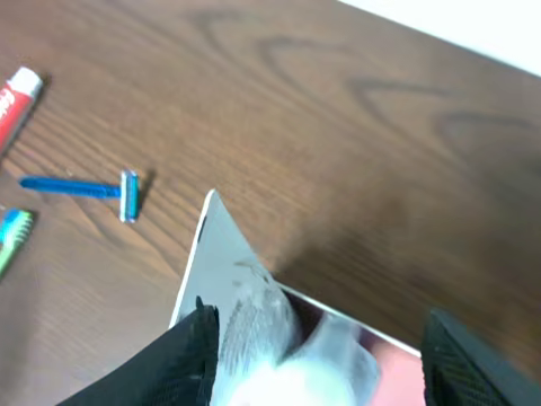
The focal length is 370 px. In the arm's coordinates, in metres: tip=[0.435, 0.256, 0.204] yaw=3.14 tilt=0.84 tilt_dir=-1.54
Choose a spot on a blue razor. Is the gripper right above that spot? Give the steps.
Blue razor: pixel (47, 185)
Where the gripper would land: (328, 352)
Offset right in the picture ~ -0.258 m
Offset up in the picture ~ 0.139 m
Picture right, in the arm's axes = (cos(yaw), sin(yaw)) = (cos(3.14), sin(3.14)) = (-1.000, 0.002)
Picture up, in the arm's axes = (-sin(yaw), cos(yaw)) = (-0.002, -1.000)
Move = offset right * picture right + offset up * picture up = -0.258 * (-1.000, 0.002) + 0.139 * (-0.002, -1.000) = (0.258, -0.140) m
New position = tip + move = (0.435, 0.256) + (0.258, -0.140) = (0.693, 0.116) m
Length of the move = sqrt(0.258**2 + (-0.140)**2) = 0.294 m
Lined up (within 0.02 m)? 0.294 >= 0.02, so no
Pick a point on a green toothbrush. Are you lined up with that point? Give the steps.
Green toothbrush: pixel (15, 227)
Where the gripper would land: (328, 352)
Offset right in the picture ~ -0.271 m
Offset up in the picture ~ 0.097 m
Picture right, in the arm's axes = (cos(yaw), sin(yaw)) = (cos(3.14), sin(3.14)) = (-1.000, 0.002)
Picture up, in the arm's axes = (-sin(yaw), cos(yaw)) = (-0.002, -1.000)
Move = offset right * picture right + offset up * picture up = -0.271 * (-1.000, 0.002) + 0.097 * (-0.002, -1.000) = (0.271, -0.098) m
New position = tip + move = (0.435, 0.256) + (0.271, -0.098) = (0.706, 0.158) m
Length of the move = sqrt(0.271**2 + (-0.098)**2) = 0.288 m
Lined up (within 0.02 m)? 0.288 >= 0.02, so no
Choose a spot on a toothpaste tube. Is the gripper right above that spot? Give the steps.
Toothpaste tube: pixel (8, 112)
Where the gripper would land: (328, 352)
Offset right in the picture ~ -0.305 m
Offset up in the picture ~ 0.208 m
Picture right, in the arm's axes = (cos(yaw), sin(yaw)) = (cos(3.14), sin(3.14)) = (-1.000, 0.002)
Picture up, in the arm's axes = (-sin(yaw), cos(yaw)) = (-0.002, -1.000)
Move = offset right * picture right + offset up * picture up = -0.305 * (-1.000, 0.002) + 0.208 * (-0.002, -1.000) = (0.305, -0.209) m
New position = tip + move = (0.435, 0.256) + (0.305, -0.209) = (0.740, 0.047) m
Length of the move = sqrt(0.305**2 + (-0.209)**2) = 0.370 m
Lined up (within 0.02 m)? 0.370 >= 0.02, so no
